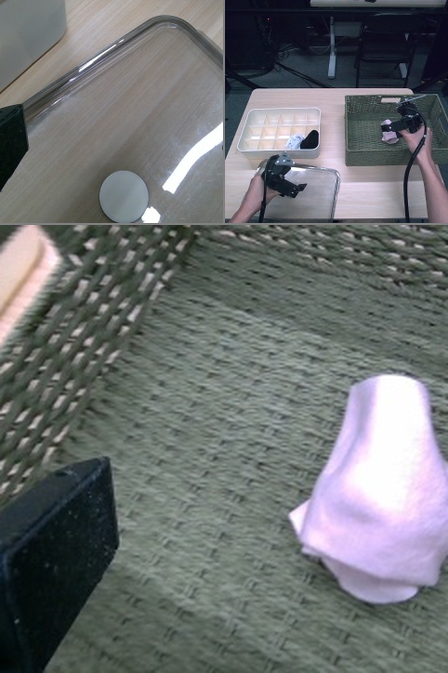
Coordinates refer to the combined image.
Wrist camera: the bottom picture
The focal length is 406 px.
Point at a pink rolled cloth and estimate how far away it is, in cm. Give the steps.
Pixel: (387, 496)
Opposite edges: (344, 587), (430, 409)
Apparent size = √((430 − 344)² + (587 − 409)²) = 198 px
True size ≈ 8.4 cm
Distance from the camera = focal length × true size / apparent size = 406 × 8.4 / 198 = 17.2 cm
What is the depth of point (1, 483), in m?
0.210
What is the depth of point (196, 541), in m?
0.210
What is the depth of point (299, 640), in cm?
18.7
